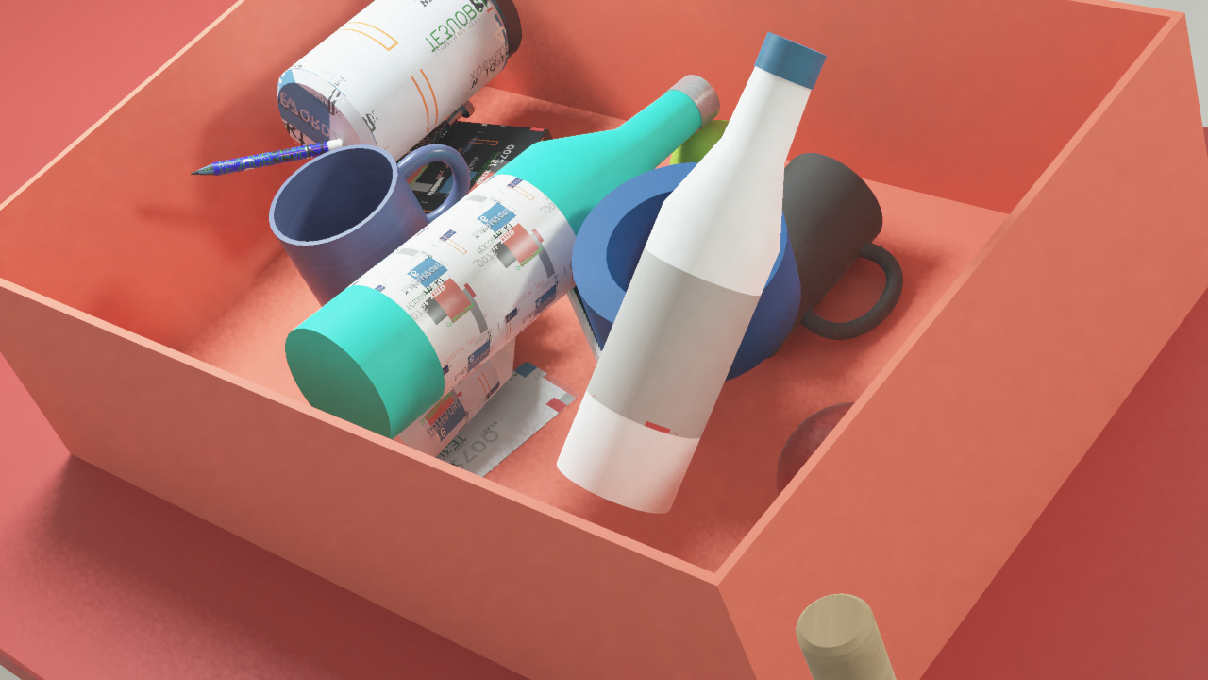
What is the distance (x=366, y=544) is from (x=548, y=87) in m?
0.458

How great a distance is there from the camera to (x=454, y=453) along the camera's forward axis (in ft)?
4.014

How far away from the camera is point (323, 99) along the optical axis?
1.295 meters

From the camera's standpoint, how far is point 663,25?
131.4 centimetres

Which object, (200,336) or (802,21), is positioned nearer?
(802,21)

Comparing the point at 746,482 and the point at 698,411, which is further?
the point at 746,482

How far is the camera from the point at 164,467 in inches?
48.63

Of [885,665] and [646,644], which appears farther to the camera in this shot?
[646,644]

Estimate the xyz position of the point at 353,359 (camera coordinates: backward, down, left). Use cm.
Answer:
(-104.0, 1.0, 12.5)

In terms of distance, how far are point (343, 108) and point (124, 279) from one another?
185mm

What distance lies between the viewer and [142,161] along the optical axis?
1.324 metres

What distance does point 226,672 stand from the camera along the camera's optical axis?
1156 millimetres

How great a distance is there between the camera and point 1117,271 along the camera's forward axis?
1054 millimetres

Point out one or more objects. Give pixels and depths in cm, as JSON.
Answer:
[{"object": "bottle", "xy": [692, 297], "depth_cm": 97.4}, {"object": "pen", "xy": [269, 159], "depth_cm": 130.1}]

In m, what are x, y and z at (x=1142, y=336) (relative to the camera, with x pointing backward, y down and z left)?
(-1.093, -0.002, -0.282)

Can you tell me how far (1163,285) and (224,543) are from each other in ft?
1.826

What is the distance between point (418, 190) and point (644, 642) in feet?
1.603

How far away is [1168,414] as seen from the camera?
1.079 meters
